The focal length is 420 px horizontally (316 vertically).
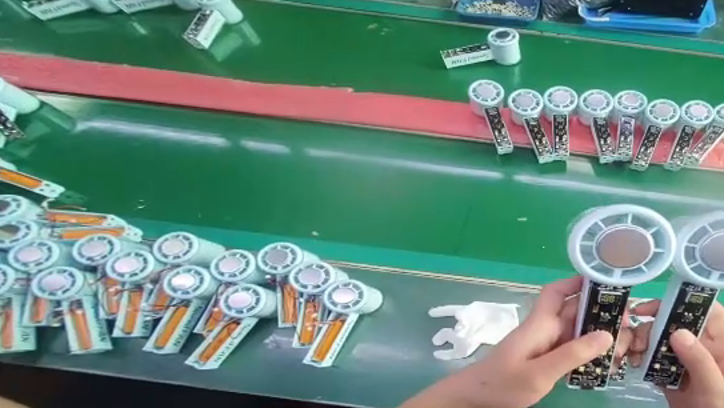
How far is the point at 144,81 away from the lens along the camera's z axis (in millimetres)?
1070

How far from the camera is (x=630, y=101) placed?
0.664 metres

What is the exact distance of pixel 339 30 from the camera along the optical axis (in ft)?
3.552

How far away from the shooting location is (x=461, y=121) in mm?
784

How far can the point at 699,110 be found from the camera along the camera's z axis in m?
0.605

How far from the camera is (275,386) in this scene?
64.1 centimetres

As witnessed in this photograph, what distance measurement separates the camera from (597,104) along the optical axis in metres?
0.673

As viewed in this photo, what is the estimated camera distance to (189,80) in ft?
3.397

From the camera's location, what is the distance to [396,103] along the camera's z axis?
0.875 metres
